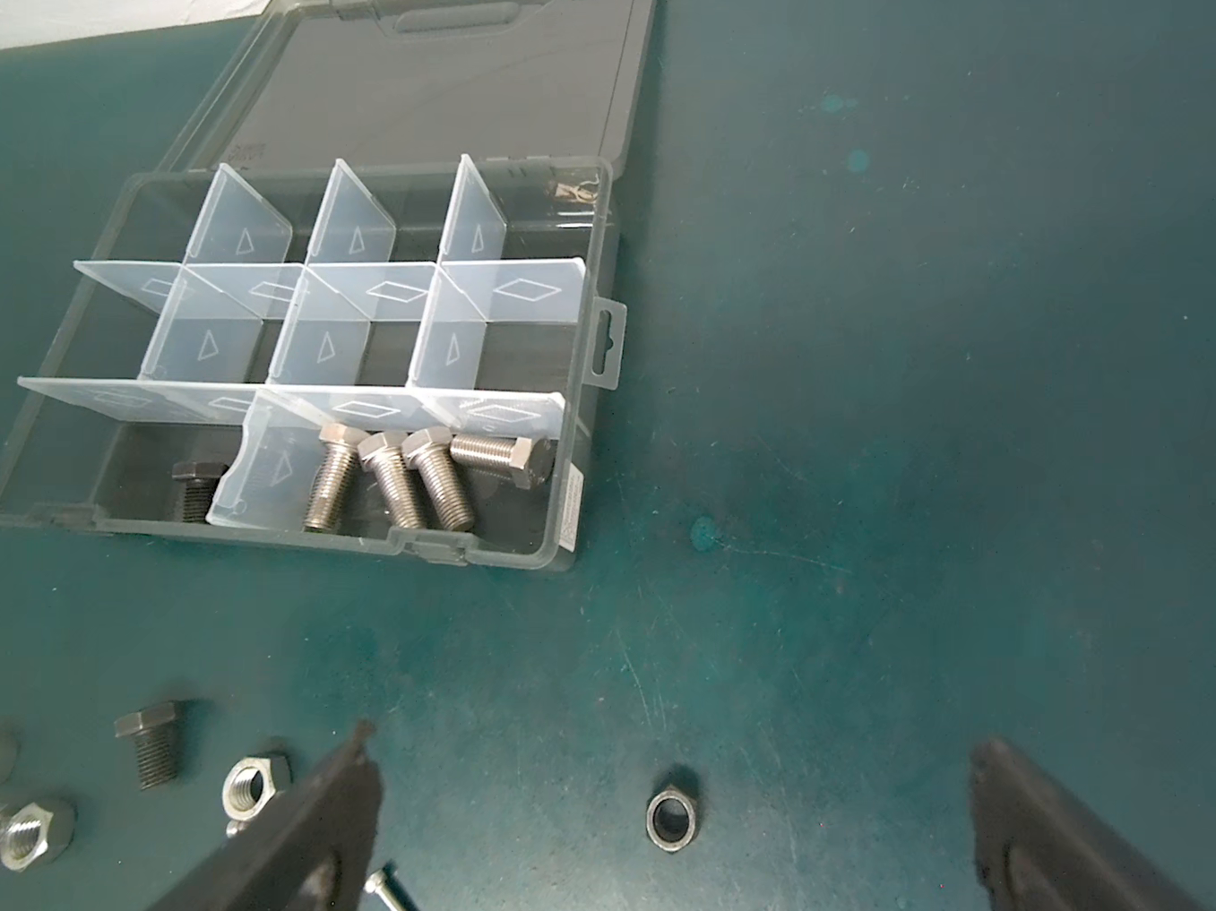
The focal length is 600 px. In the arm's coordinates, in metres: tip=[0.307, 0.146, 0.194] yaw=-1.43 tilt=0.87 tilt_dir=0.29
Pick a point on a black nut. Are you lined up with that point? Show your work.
Black nut: at (673, 821)
Where the gripper would land if lowered straight down: (736, 724)
Gap right in the picture ≈ -0.028 m
Gap up in the picture ≈ -0.034 m
Picture right, in the arm's axes = (cos(yaw), sin(yaw)) = (cos(-1.43), sin(-1.43)) = (0.140, -0.990)
Picture up, in the arm's axes = (-sin(yaw), cos(yaw)) = (0.990, 0.140)
Move = gap right · picture right + gap up · picture up = -0.028 · (0.140, -0.990) + (-0.034) · (0.990, 0.140) = (-0.038, 0.023) m
New position = tip + move = (0.307, 0.146) + (-0.038, 0.023) = (0.269, 0.169) m
Length of the move = √((-0.038)² + 0.023²) = 0.044 m
Lined up (within 0.02 m)? 0.044 ≥ 0.02, so no
